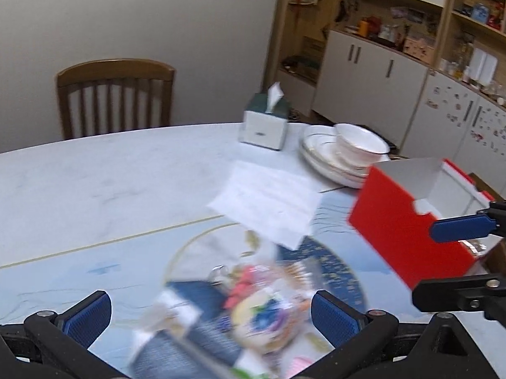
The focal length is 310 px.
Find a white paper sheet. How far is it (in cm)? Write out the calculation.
Pixel: (276, 203)
Endpoints: (229, 179), (310, 220)
Apparent size = √((310 − 229)² + (220 − 179)²) = 91 px
Real size ≈ 15.0 cm
Depth = focal length × real size / apparent size = 310 × 15.0 / 91 = 51.1 cm
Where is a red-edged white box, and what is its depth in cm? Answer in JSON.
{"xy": [403, 196], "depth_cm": 36.7}
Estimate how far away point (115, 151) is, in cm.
55.6
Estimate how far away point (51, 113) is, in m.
1.07
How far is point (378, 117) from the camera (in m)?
2.06
